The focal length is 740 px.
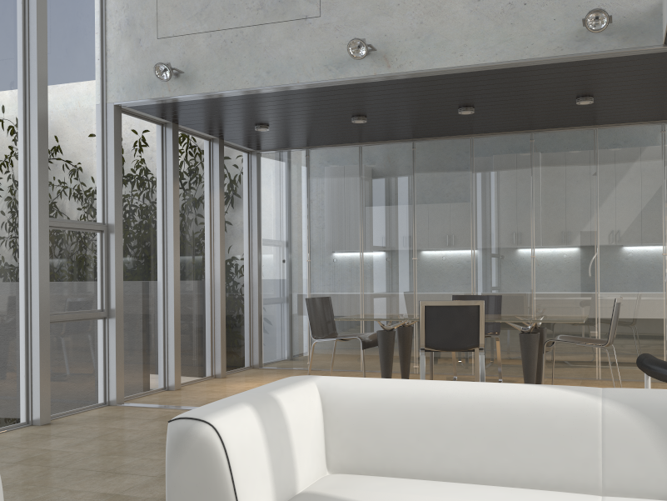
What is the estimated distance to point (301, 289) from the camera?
898 centimetres

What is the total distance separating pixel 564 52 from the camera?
528 cm

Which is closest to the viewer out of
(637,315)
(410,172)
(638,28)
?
(638,28)

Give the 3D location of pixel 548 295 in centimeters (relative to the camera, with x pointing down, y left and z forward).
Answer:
(49, -233, 791)

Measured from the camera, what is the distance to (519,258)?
8034 mm

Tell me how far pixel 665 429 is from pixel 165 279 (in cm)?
583

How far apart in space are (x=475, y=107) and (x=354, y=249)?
2.53m

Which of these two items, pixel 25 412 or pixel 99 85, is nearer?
pixel 25 412

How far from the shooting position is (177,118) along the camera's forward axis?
7363 millimetres

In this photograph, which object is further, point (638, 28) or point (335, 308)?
point (335, 308)

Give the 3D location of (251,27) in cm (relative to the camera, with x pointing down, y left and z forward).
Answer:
(-184, 68, 622)

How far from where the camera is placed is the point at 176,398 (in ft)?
22.9

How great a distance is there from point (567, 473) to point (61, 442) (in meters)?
3.83

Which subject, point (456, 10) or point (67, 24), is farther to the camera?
point (67, 24)

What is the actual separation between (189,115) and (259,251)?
2.47 m

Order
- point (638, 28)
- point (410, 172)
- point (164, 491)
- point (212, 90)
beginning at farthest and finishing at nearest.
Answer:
1. point (410, 172)
2. point (212, 90)
3. point (638, 28)
4. point (164, 491)

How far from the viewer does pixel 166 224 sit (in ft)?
24.7

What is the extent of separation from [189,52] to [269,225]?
313 cm

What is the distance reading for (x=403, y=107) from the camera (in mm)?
6913

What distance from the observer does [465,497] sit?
243 centimetres

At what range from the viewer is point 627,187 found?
7665 millimetres

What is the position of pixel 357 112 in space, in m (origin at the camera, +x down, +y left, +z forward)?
(-1.32, -0.23, 7.08)

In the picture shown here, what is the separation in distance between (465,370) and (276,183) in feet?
10.6
